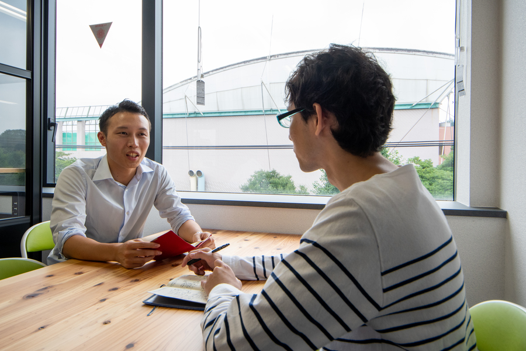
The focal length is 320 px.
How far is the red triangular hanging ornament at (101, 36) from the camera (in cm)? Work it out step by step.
Edges: (101, 23), (101, 47)
True size ≈ 20.6 cm
Apparent size = 47 - 23 = 24 px
Depth = focal length * true size / apparent size = 320 * 20.6 / 24 = 274.7 cm
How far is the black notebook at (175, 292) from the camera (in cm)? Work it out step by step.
Edges: (143, 301), (207, 301)
True size ≈ 19.0 cm
Apparent size = 207 - 143 = 64 px
Depth = focal length * true size / apparent size = 320 * 19.0 / 64 = 95.0 cm
